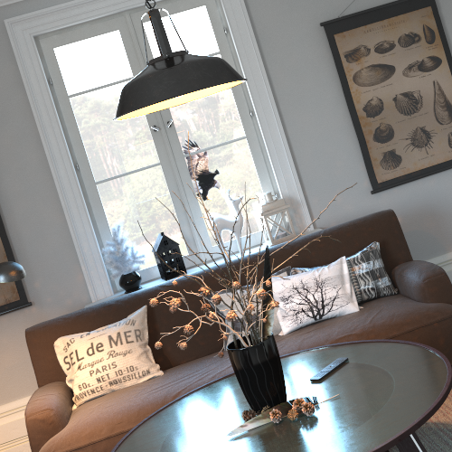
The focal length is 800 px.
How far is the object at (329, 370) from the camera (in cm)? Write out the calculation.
Edges: (311, 383), (346, 357)
True size ~ 17.0 cm
Size in the image = sqrt((346 - 311)**2 + (383 - 357)**2) = 44 px
Distance from the camera = focal length * true size / size in the image = 800 * 17.0 / 44 = 309.1 cm
